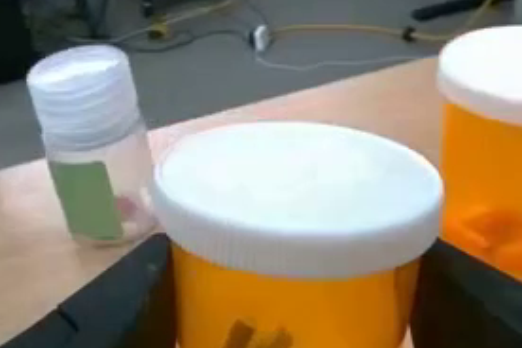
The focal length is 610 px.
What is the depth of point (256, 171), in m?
0.10
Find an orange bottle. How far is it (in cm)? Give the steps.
Pixel: (297, 297)
Edges: (178, 309), (411, 309)
Apparent span = 411 - 178 = 233 px
Physical span ≈ 3.5 cm
Depth = focal length × physical span / apparent span = 610 × 3.5 / 233 = 9.2 cm
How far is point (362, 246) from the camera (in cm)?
8.2
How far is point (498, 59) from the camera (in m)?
0.16
